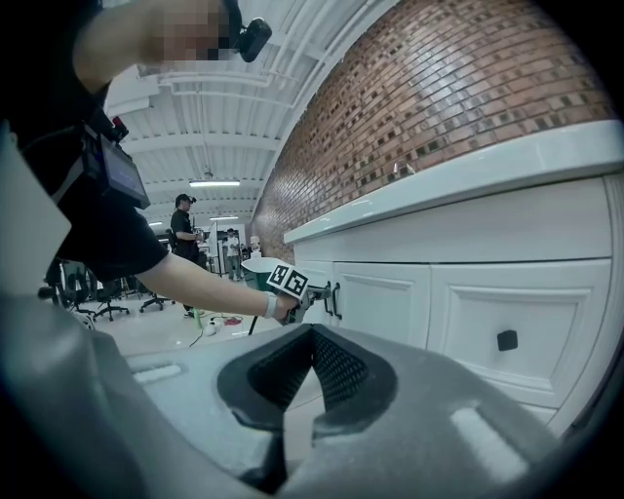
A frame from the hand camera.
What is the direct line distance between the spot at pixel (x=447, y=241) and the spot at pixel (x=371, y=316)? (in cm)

24.6 cm

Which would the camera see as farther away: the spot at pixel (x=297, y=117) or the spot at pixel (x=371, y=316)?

the spot at pixel (x=297, y=117)

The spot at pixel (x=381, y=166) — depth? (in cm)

75.2 cm

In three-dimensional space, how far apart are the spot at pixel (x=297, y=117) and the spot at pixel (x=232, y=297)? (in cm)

232.1 cm

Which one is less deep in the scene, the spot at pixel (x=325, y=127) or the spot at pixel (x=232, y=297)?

the spot at pixel (x=232, y=297)

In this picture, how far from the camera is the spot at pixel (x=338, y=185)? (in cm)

111.1 cm

